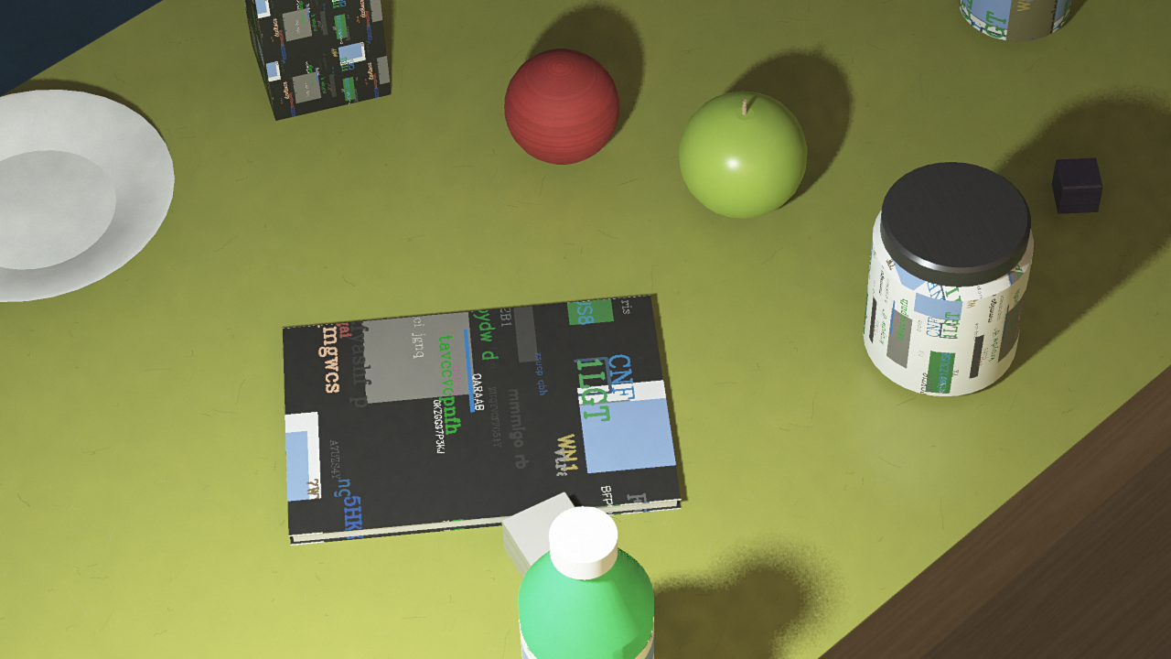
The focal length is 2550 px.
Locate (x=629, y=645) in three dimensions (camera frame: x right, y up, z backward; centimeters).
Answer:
(2.0, -14.2, -115.0)

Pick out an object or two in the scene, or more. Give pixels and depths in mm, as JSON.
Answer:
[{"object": "ball", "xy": [562, 106], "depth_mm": 1441}, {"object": "book", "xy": [474, 418], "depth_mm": 1364}]

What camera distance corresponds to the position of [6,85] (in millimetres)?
2665

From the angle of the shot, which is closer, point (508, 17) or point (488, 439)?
point (488, 439)

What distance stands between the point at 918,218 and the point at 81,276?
0.466 metres

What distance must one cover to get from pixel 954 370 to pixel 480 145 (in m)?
0.325

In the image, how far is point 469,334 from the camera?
1401mm

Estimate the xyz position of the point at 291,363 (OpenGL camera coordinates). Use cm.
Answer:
(-16.0, -1.9, -139.1)

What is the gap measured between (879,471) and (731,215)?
18.3 centimetres

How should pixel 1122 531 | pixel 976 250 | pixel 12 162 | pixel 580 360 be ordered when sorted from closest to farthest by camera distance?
pixel 1122 531 < pixel 976 250 < pixel 580 360 < pixel 12 162

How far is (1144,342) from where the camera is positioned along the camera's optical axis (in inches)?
55.04

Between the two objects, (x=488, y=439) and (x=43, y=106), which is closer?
(x=488, y=439)

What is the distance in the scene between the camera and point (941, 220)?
1.317 m

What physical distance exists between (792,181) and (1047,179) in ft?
0.518

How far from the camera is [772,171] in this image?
4.648 feet

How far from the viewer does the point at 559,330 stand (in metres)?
1.401

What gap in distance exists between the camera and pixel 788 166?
4.663 ft

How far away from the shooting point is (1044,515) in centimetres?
76.4
